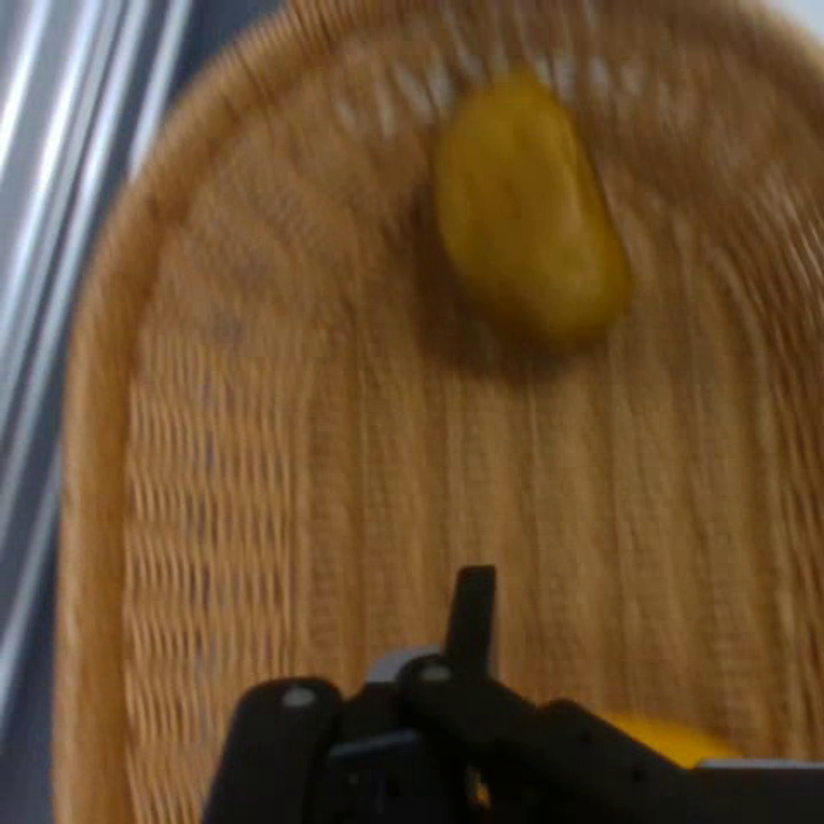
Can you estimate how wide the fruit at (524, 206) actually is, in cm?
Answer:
5.3cm
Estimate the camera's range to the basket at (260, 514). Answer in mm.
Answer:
357mm
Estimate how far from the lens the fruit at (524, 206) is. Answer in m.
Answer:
0.317m
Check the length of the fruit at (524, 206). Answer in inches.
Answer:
3.4in
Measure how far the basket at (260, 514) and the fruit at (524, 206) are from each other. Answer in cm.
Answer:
14.0cm
